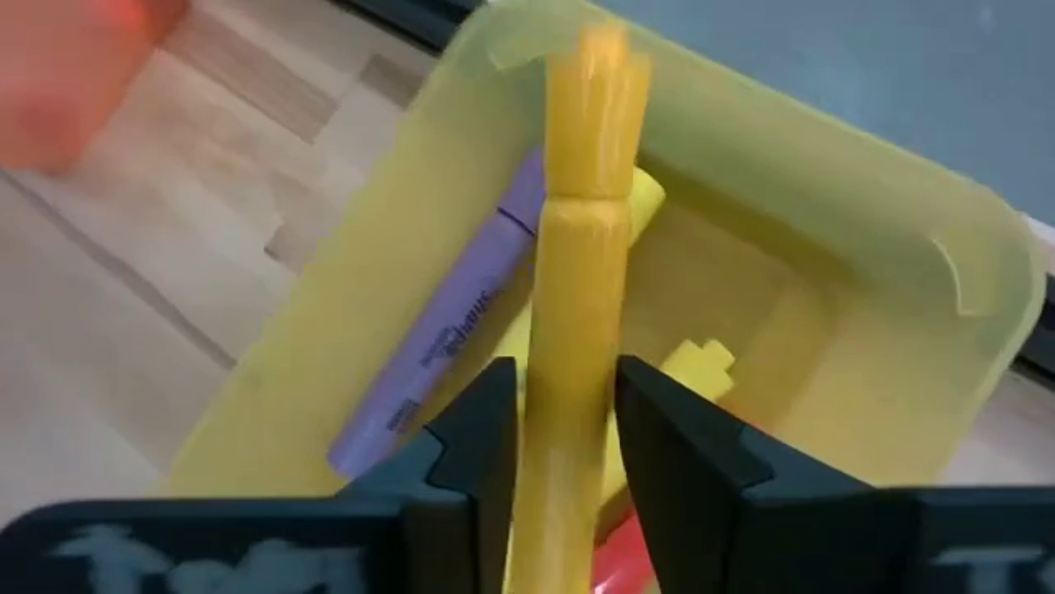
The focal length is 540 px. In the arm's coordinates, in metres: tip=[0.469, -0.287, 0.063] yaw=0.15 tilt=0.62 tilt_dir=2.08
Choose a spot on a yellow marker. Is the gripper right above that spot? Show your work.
Yellow marker: pixel (587, 231)
Going straight down, the gripper lands at: (576, 384)
Gap right in the image ≈ 0.005 m
Gap up in the image ≈ 0.025 m
Image right, in the arm's axes = (cos(yaw), sin(yaw)) = (cos(0.15), sin(0.15)) = (0.989, 0.149)
Image up, in the arm's axes = (-sin(yaw), cos(yaw)) = (-0.149, 0.989)
Move = gap right * image right + gap up * image up = 0.005 * (0.989, 0.149) + 0.025 * (-0.149, 0.989) = (0.001, 0.025) m
New position = tip + move = (0.469, -0.287) + (0.001, 0.025) = (0.470, -0.262) m
Distance to move = sqrt(0.001^2 + 0.025^2) = 0.025 m
Lined up (within 0.02 m)? 0.025 >= 0.02, so no
